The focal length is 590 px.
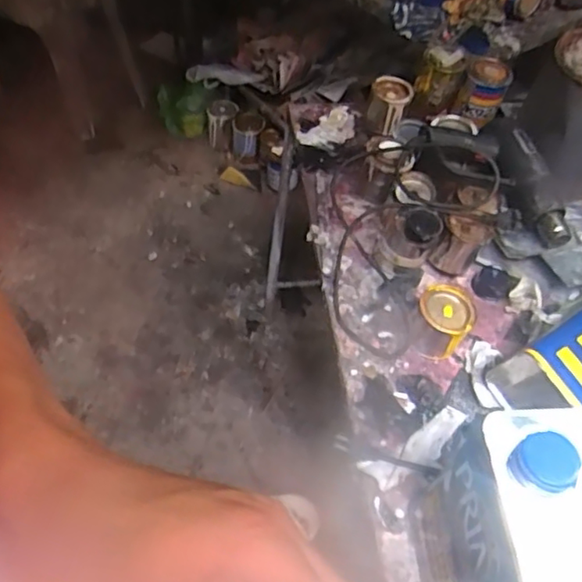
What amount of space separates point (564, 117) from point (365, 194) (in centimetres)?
30.5

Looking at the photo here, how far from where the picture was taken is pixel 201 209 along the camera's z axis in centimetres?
194.6

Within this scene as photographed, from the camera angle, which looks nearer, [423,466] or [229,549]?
[229,549]

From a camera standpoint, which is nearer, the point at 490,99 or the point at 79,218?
the point at 490,99

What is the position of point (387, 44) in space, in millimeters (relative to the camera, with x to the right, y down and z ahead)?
(301, -775, 1862)

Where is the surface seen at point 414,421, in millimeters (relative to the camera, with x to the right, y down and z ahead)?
(150, 160, 743)

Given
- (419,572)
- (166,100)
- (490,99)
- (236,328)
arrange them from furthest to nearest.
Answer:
1. (166,100)
2. (236,328)
3. (490,99)
4. (419,572)

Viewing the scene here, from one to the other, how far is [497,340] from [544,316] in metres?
0.068

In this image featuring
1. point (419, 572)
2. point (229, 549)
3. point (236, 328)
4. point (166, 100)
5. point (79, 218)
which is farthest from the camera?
point (166, 100)

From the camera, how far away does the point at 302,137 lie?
1.043 metres

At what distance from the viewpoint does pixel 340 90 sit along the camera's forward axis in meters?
1.881

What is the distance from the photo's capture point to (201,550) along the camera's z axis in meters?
0.184

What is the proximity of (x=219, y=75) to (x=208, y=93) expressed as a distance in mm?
78

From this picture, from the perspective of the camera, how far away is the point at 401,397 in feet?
2.498

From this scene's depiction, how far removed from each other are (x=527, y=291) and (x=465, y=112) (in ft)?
1.097

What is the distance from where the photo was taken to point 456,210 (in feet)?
2.797

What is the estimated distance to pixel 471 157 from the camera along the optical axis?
35.07 inches

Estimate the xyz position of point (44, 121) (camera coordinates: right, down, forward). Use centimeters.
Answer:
(-96.8, -66.7, 225.4)

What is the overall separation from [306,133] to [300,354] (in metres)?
0.694

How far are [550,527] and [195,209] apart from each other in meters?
1.510

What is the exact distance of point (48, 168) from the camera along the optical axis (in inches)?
86.10

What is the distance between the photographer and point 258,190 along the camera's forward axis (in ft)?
6.536

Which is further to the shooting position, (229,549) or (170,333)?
(170,333)
